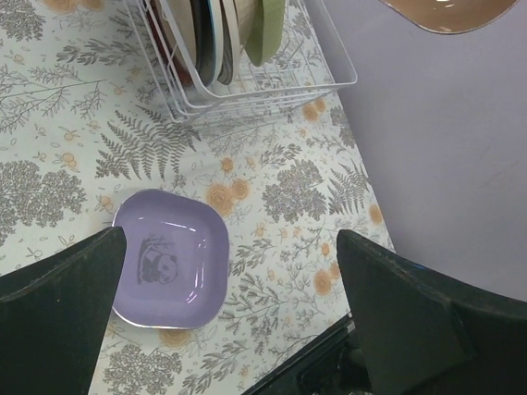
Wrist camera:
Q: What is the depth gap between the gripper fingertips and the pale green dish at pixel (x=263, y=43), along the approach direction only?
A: About 32.2 cm, forward only.
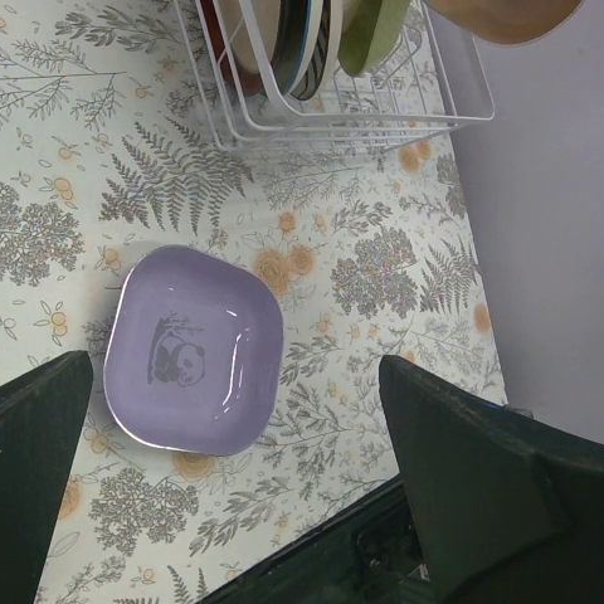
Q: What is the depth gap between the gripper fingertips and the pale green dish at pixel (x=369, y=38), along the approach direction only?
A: About 31.2 cm, forward only.
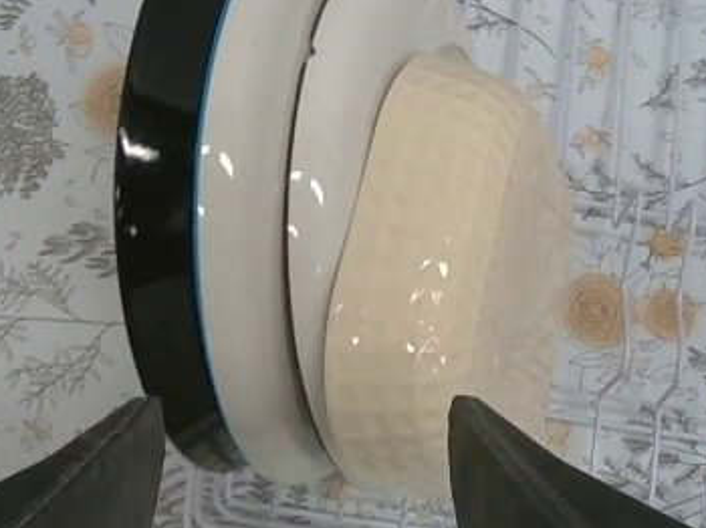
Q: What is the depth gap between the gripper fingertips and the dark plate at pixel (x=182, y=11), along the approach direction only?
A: About 11.3 cm, forward only.
